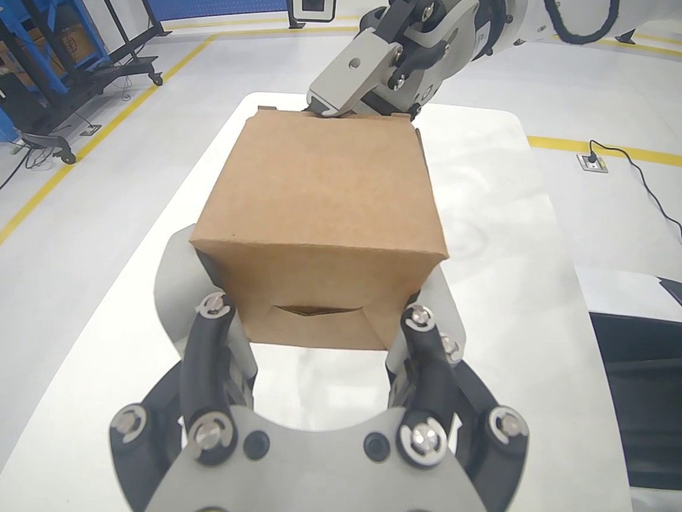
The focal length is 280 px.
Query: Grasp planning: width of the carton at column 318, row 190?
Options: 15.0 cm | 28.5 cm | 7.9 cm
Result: 7.9 cm
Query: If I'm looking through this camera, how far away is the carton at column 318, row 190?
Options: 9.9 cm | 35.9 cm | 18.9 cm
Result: 9.9 cm
